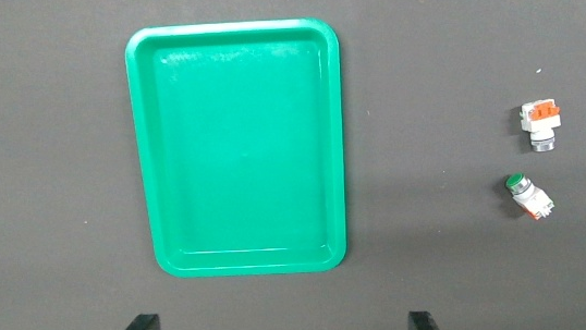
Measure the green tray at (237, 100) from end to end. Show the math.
Actual size: about 33.0 cm
Edge pixels: (230, 23), (244, 274)
Size in the image = sqrt((244 - 230)^2 + (274 - 23)^2) = 251 px
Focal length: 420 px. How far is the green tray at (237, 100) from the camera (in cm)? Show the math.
Distance from the camera = focal length * actual size / size in the image = 420 * 33.0 / 251 = 55.2 cm
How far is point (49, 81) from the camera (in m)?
0.551
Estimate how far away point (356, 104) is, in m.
0.557
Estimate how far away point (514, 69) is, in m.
0.546
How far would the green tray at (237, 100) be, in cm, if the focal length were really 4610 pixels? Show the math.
Distance from the camera = focal length * actual size / size in the image = 4610 * 33.0 / 251 = 606.1 cm
